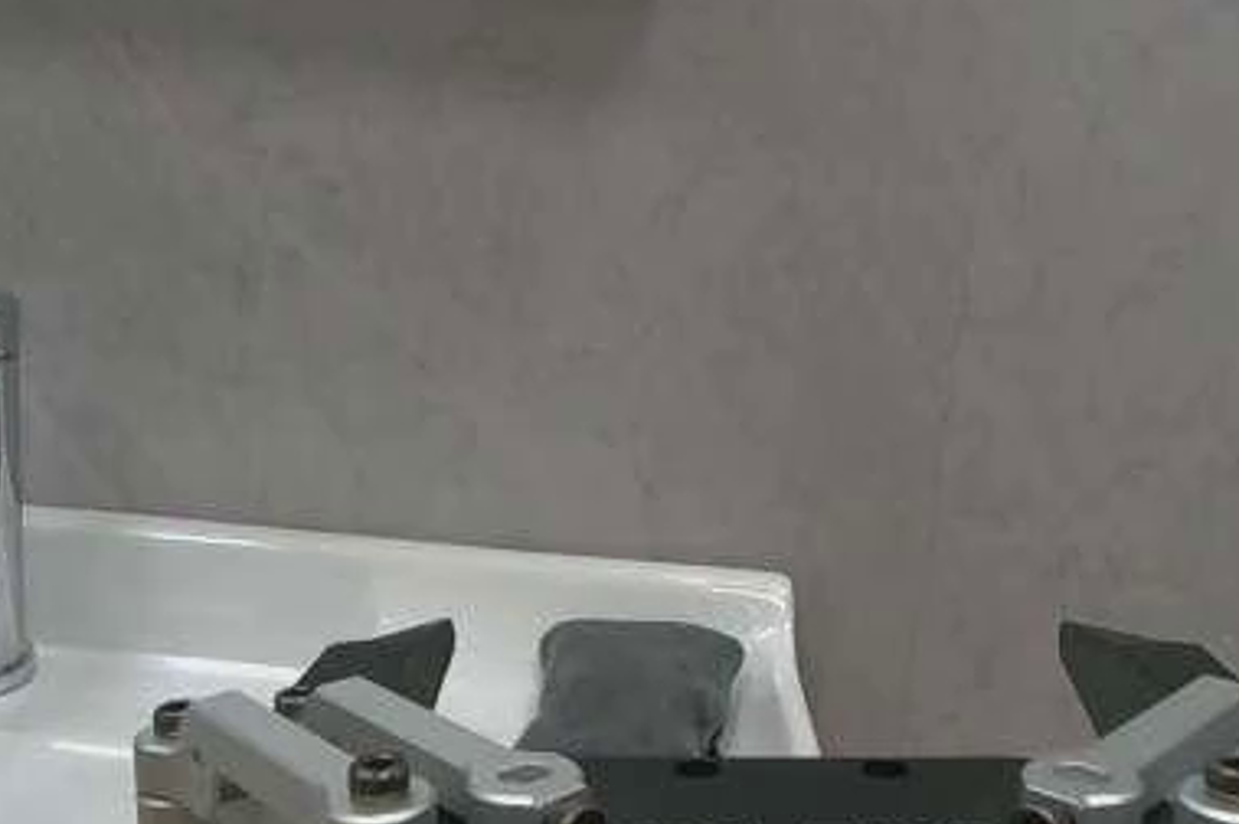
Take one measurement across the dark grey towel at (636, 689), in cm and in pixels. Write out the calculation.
Real size ≈ 8.6 cm
Endpoints: (544, 689), (730, 689)
Apparent size = 730 - 544 = 186 px
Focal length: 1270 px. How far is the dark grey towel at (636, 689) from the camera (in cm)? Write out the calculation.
Depth = focal length × real size / apparent size = 1270 × 8.6 / 186 = 58.7 cm
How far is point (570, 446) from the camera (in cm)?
67.4
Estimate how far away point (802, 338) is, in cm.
67.1
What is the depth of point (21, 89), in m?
0.622
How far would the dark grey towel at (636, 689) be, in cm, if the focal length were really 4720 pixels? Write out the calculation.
Depth = focal length × real size / apparent size = 4720 × 8.6 / 186 = 218.2 cm
